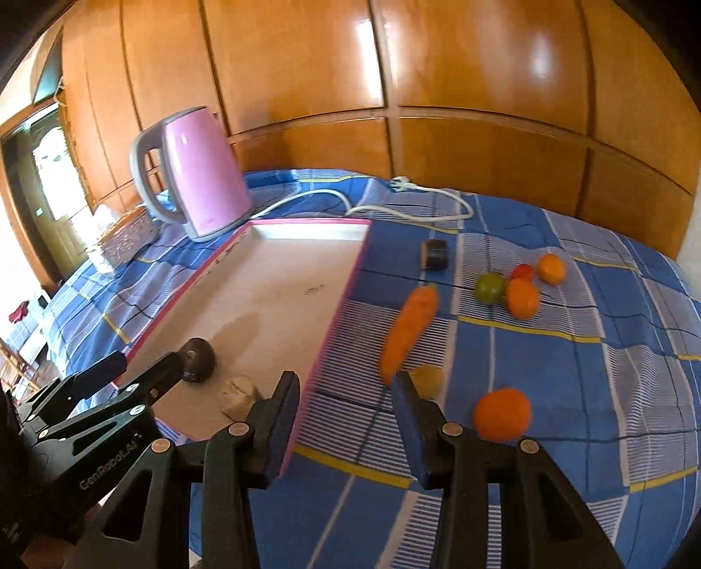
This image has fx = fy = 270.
Prompt: If this picture were rotated 180 degrees, would the large orange near [551, 267] end up to the right or left of the carrot?
(A) left
(B) right
Response: (A) left

Prompt: Suppose the large orange near [551, 267] is pushed on its left side, camera view. Does it slide toward the carrot?
(A) yes
(B) no
Response: (B) no

